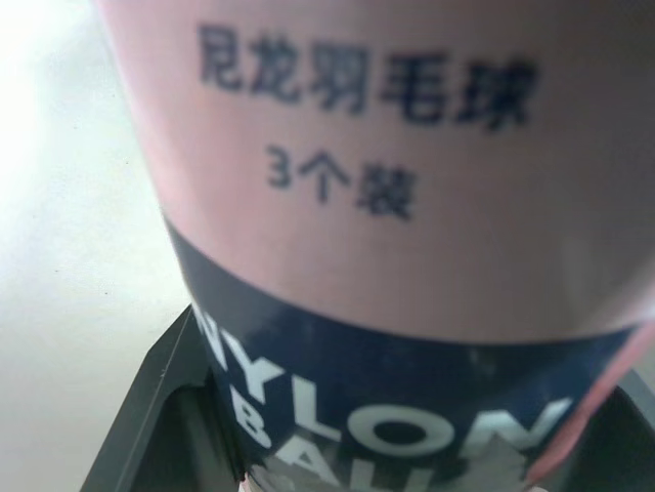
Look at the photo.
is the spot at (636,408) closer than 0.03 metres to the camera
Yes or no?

No.

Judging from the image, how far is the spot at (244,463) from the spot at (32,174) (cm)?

Approx. 13.9 centimetres.

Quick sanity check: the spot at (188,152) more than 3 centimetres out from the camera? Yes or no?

Yes.

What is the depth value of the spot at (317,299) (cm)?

Approx. 5.0 centimetres.

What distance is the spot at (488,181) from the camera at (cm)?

Approx. 4.0 centimetres.

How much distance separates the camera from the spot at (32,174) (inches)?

Approx. 5.8 inches.

